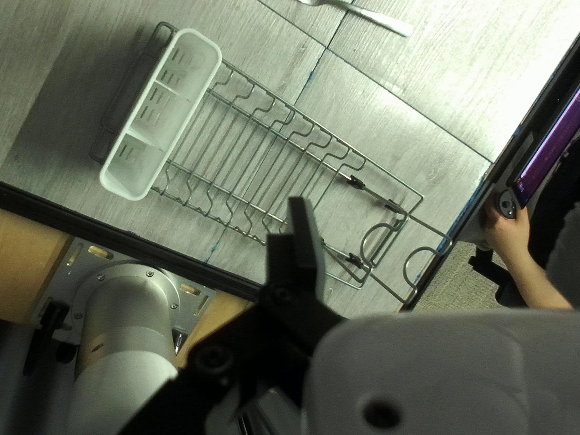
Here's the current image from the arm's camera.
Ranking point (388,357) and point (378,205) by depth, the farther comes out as point (378,205).
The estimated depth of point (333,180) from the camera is 0.559 metres.
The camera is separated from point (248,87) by 0.486 metres.
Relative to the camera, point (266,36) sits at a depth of 0.474 metres.
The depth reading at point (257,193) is 0.530 metres.
